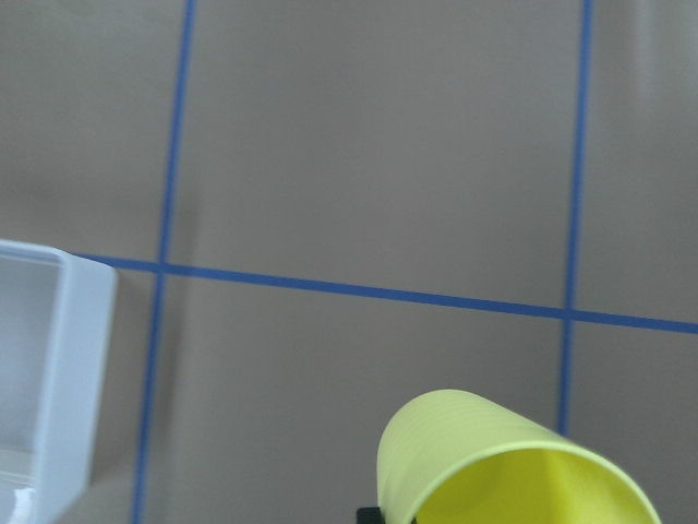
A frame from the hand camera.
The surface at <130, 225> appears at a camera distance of 500 millimeters.
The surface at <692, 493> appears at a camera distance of 479 millimeters.
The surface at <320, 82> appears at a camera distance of 506 millimeters.
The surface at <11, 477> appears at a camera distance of 486 millimeters.
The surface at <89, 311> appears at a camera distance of 453 millimeters.
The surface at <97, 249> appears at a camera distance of 499 millimeters.
